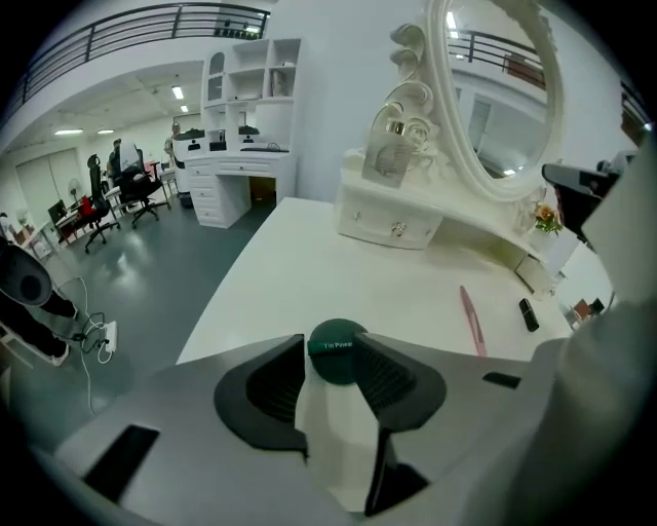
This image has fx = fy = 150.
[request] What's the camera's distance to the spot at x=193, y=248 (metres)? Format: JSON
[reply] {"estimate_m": 1.216}
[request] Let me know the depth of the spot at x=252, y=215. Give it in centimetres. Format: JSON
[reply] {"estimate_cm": 176.0}
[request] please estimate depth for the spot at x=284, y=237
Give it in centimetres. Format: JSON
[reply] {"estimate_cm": 23.2}
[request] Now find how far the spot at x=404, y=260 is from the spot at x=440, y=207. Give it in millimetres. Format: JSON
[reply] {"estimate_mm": 100}
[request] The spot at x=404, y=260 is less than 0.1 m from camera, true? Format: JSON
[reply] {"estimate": false}
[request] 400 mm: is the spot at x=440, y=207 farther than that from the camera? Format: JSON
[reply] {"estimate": false}
